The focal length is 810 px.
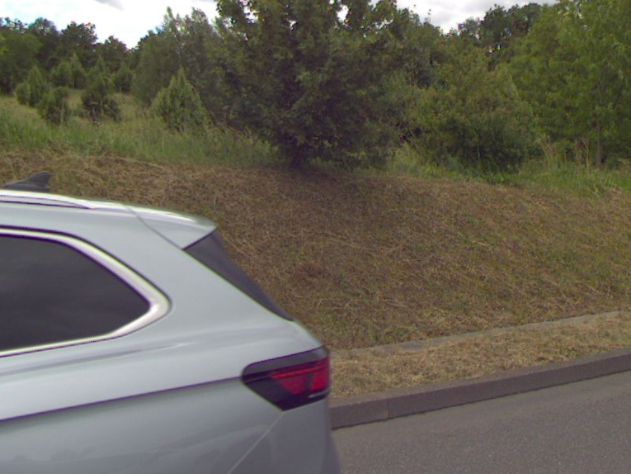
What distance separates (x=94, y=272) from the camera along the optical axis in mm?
3154

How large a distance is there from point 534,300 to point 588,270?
1.46 metres

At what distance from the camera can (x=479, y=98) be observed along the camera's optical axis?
1279 cm

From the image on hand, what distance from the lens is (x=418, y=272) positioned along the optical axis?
2809mm

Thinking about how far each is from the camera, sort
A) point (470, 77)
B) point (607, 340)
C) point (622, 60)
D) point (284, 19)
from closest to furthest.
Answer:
point (607, 340) < point (284, 19) < point (470, 77) < point (622, 60)

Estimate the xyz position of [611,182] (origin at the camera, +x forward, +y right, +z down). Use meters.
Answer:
(13.34, 4.86, -0.86)

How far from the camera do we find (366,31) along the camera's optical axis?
27.3 ft

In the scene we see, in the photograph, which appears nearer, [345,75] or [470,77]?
[345,75]

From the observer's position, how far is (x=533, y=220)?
10734 millimetres

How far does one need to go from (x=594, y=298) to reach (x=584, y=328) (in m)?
1.83

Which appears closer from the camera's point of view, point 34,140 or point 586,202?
point 34,140

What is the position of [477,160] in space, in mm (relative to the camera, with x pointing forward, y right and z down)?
(12585, 2516, -1152)

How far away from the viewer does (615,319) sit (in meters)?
8.02

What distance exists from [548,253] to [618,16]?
306 inches

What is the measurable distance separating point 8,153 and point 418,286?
5.98 meters

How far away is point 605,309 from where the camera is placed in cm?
868

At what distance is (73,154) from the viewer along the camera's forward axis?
822cm

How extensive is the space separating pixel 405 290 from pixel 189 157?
21.7 feet

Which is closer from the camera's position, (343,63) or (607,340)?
(607,340)

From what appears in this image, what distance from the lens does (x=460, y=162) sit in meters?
12.2

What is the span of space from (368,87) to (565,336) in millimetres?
3866

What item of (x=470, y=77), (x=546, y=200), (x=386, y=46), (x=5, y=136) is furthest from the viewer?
(x=470, y=77)

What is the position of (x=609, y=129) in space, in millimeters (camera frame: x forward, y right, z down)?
(15873, 5768, -2048)
